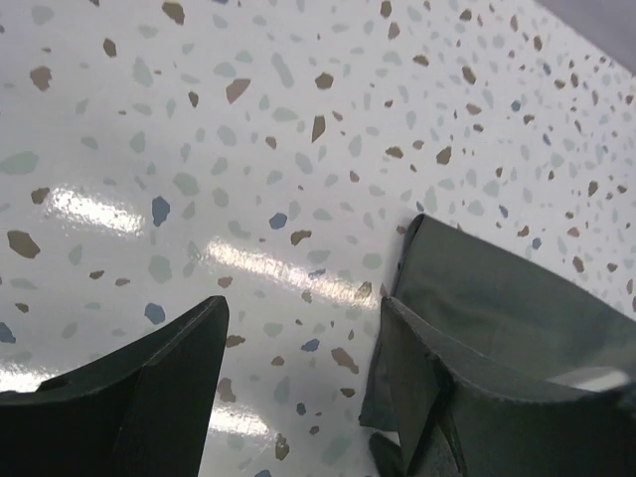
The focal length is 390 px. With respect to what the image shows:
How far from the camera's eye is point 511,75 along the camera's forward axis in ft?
1.445

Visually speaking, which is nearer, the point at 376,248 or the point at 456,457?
the point at 456,457

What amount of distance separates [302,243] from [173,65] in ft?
0.560

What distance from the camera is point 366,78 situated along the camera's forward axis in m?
0.362

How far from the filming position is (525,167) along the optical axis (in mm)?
432

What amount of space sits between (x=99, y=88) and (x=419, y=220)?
11.07 inches

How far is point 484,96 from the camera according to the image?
1.376 feet

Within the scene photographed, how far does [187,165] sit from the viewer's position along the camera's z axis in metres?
0.291

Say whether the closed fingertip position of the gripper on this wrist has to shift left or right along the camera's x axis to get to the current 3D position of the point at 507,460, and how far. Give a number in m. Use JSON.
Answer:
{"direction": "right", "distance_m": 0.035}

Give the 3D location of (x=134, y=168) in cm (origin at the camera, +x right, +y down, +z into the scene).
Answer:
(-13.6, -5.3, 27.6)

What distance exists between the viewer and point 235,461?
0.919ft

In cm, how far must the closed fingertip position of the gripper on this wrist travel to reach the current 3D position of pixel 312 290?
17.1

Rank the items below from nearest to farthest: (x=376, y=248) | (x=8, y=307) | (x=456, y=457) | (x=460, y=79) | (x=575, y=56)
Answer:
(x=456, y=457), (x=8, y=307), (x=376, y=248), (x=460, y=79), (x=575, y=56)

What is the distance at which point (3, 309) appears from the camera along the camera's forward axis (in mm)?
238

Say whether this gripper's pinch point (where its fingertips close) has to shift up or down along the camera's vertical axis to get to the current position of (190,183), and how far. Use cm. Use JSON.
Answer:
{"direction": "up", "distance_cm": 6.8}

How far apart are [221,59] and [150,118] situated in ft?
0.252

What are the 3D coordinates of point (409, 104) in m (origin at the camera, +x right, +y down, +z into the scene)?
(0.084, -0.134, 0.379)

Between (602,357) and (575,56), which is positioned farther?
(575,56)

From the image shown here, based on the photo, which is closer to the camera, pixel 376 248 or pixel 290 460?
pixel 290 460

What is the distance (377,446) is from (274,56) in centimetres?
32.2

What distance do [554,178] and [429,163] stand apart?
0.178 m

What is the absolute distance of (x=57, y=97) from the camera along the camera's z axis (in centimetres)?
26.2

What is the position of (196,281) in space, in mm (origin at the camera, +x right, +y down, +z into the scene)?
(-94, 29, 284)

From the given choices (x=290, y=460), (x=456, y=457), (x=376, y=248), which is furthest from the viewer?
(x=376, y=248)

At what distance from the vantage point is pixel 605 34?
0.513m

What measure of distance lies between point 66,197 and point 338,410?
0.257m

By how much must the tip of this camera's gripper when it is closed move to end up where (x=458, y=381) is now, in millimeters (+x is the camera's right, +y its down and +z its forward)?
(34, 2, -74)
